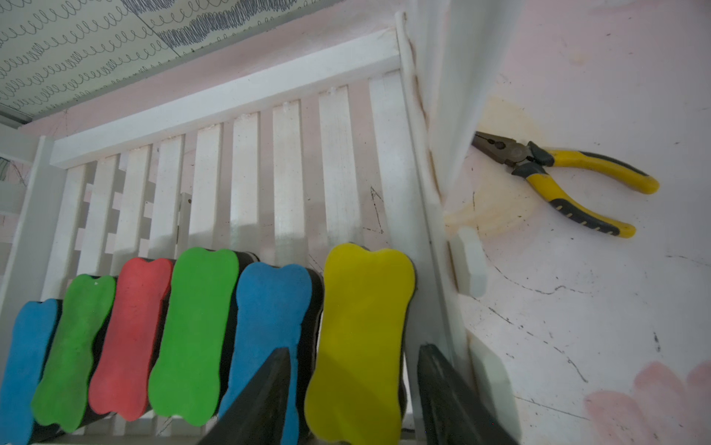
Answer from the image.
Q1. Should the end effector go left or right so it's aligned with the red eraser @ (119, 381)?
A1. left

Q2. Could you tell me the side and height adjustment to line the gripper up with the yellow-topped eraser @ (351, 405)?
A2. left: 0.000 m / down: 0.014 m

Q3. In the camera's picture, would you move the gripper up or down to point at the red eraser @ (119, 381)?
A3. down

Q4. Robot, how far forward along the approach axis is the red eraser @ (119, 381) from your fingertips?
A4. 0.012 m

